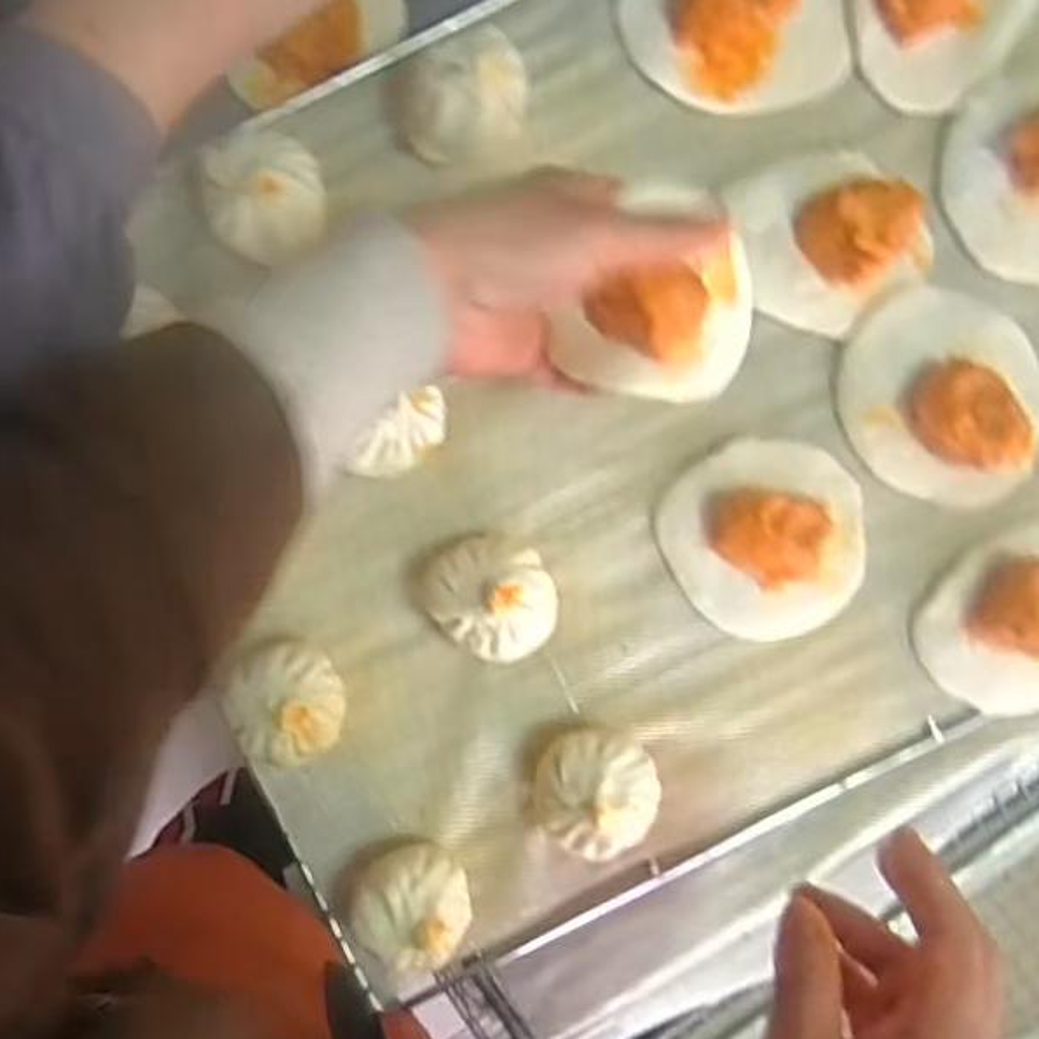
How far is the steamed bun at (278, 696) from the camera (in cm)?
46.5
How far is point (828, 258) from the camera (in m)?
0.453
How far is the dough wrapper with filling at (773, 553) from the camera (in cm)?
47.3
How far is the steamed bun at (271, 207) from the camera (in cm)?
44.6
